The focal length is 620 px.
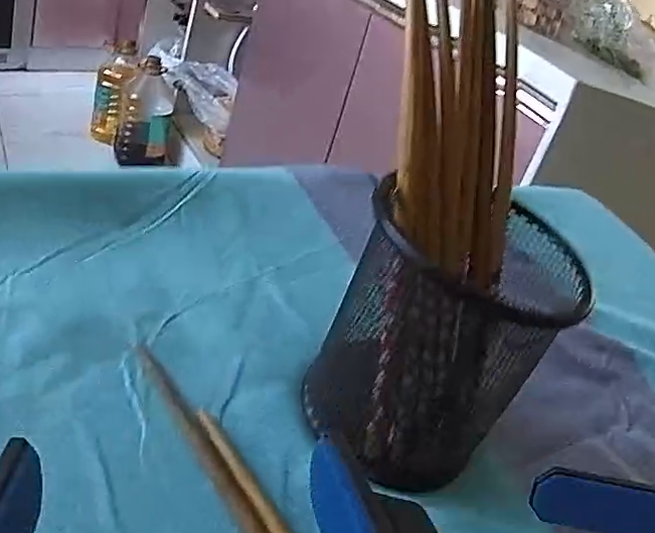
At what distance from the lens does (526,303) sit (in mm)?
238

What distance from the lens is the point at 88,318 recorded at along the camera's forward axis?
24.8 cm

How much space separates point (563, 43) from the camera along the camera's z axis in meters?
0.988

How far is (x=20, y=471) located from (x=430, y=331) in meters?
0.137

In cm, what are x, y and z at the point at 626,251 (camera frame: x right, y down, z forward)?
(27.5, -1.6, 51.8)

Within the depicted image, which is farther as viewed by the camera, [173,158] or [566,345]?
[173,158]

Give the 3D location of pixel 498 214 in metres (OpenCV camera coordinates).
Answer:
(0.069, -0.021, 0.243)

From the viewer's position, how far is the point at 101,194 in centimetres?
30.6

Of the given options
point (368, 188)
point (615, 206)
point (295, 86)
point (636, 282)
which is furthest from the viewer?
point (295, 86)

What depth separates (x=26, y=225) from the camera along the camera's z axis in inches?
10.77

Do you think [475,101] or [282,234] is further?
[282,234]

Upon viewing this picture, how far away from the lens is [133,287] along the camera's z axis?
0.273 metres

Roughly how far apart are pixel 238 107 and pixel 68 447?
136.2 centimetres

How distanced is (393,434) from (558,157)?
64.3 cm

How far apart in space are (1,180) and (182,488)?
0.611 ft

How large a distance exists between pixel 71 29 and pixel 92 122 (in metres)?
0.566

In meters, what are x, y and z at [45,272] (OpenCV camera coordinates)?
(-0.126, 0.002, 0.258)

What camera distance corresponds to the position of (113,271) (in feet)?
0.905

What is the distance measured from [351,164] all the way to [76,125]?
119.0cm

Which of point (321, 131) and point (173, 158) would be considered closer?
point (321, 131)

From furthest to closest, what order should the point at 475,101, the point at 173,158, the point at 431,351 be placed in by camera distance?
1. the point at 173,158
2. the point at 475,101
3. the point at 431,351

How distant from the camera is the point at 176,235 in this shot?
0.313 meters

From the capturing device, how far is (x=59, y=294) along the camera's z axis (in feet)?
0.825
